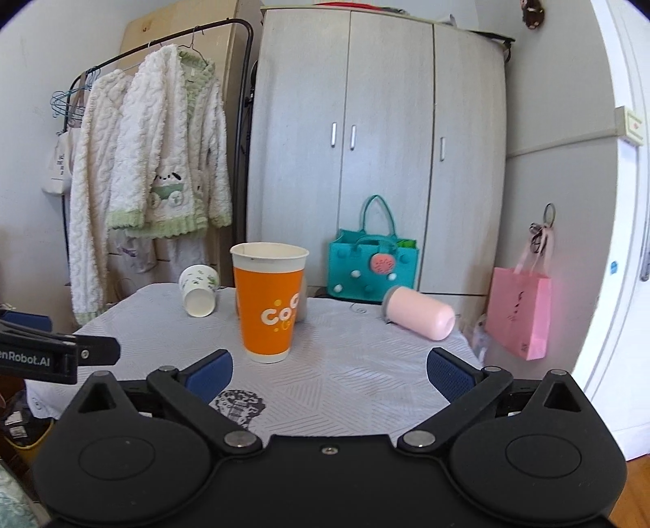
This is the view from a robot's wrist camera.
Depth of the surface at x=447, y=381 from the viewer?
109 mm
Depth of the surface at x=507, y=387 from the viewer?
75 mm
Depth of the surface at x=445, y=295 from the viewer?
1218 mm
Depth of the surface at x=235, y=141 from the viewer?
1190 mm
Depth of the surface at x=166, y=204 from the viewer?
782 mm
